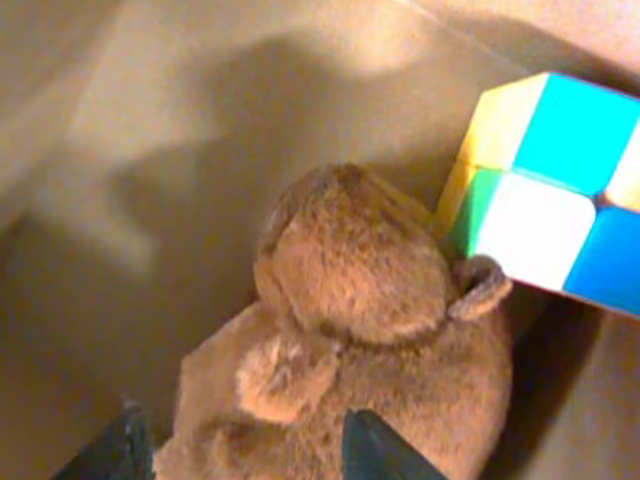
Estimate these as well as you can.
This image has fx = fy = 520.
Operator: If I drag the colourful cube seen at (x=587, y=181) straight away from the brown teddy bear, which way does it move in the image, right or left?
[A] right
[B] left
Robot: A
Operator: Would sliding the brown teddy bear a little rightward in the image bring it nearer to the colourful cube seen at (x=587, y=181)?
[A] yes
[B] no
Robot: A
Operator: Which of the brown teddy bear or the colourful cube seen at (x=587, y=181) survives longer if the picture is cropped upward from its bottom?
[A] the brown teddy bear
[B] the colourful cube
Robot: B
